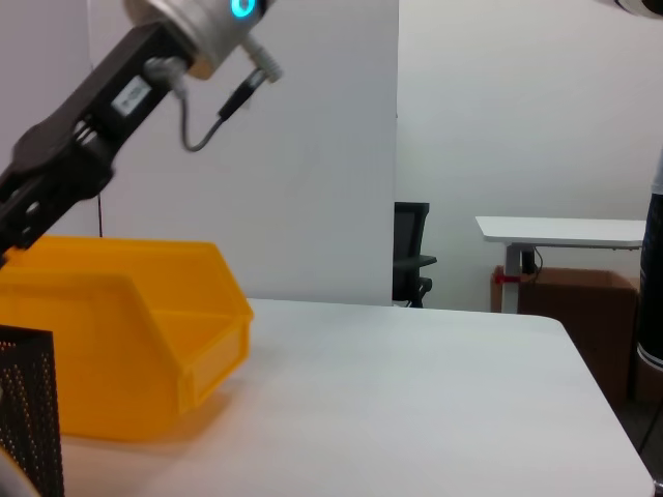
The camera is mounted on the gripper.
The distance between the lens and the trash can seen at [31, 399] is 11.7 in.
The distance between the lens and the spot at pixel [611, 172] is 103.1 in.
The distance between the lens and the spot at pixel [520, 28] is 101.7 in.
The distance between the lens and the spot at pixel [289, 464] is 16.0 in.
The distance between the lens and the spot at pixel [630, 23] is 99.0 in.
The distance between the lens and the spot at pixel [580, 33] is 100.4 in.
